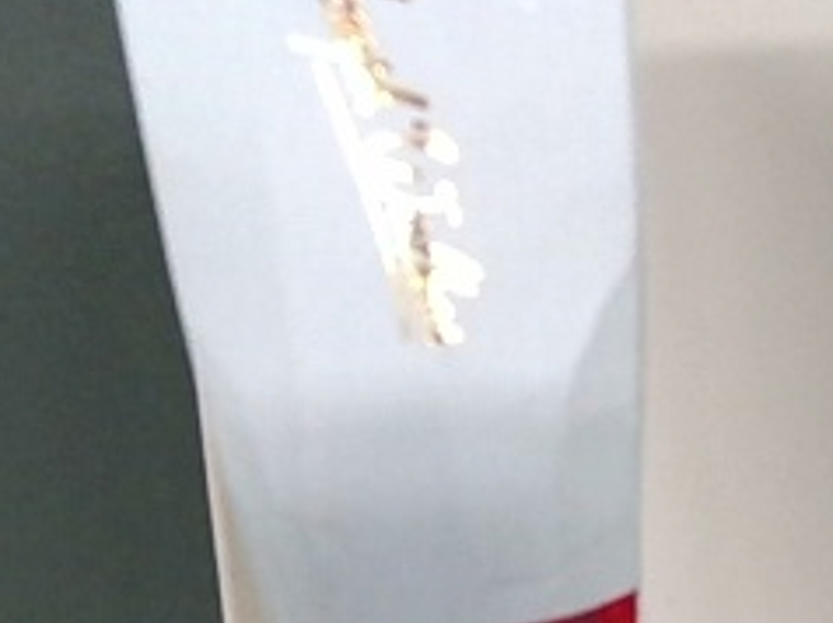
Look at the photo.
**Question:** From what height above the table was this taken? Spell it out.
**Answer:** thirty-one centimetres

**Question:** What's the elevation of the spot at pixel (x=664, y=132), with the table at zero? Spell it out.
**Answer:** zero centimetres

